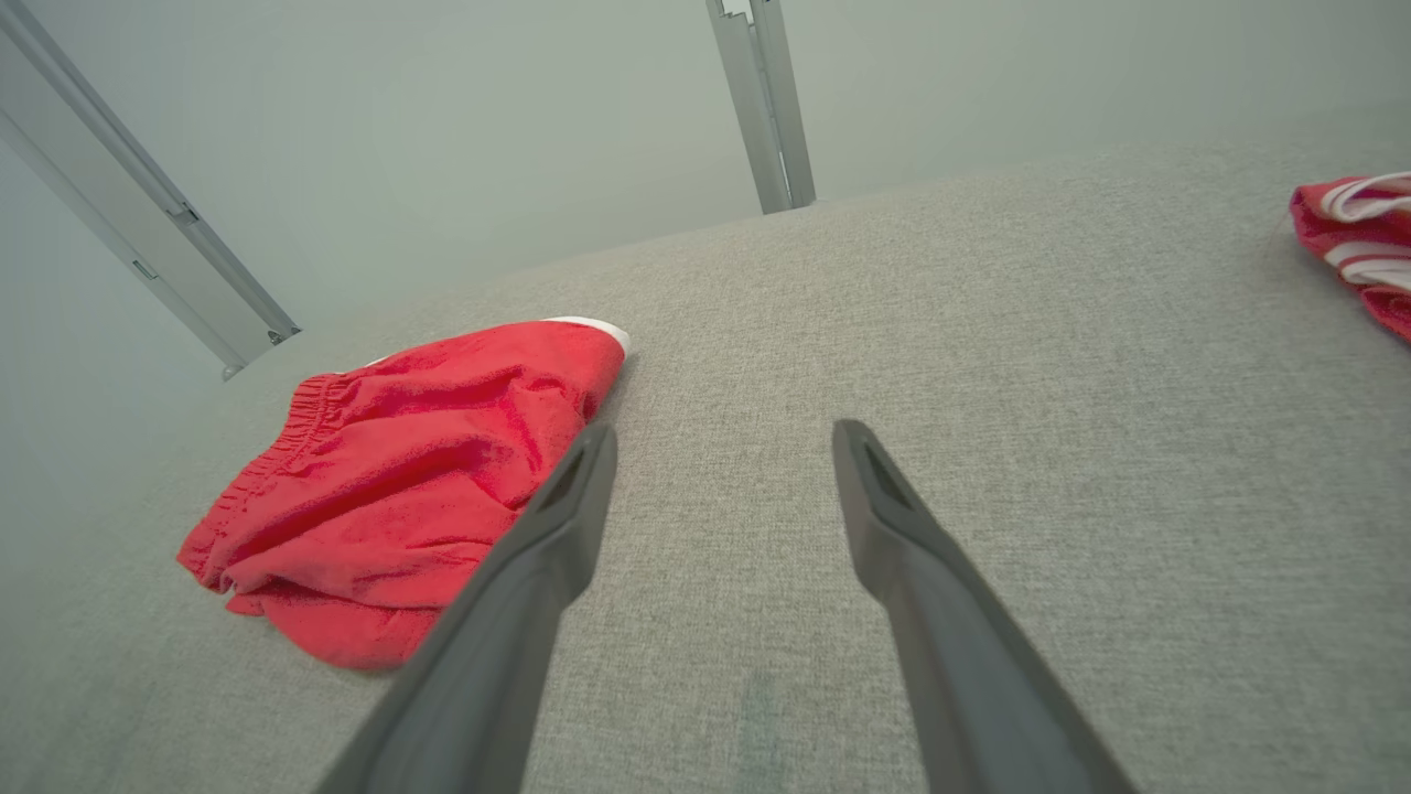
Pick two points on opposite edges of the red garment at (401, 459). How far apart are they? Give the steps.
Real span ≈ 15.4 cm
Edges: (277, 627), (501, 326)
Span in pixels = sqrt((501 - 277)^2 + (627 - 326)^2) = 375 px
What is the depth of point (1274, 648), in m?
0.12
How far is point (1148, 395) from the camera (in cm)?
17.8
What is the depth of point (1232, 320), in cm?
18.9
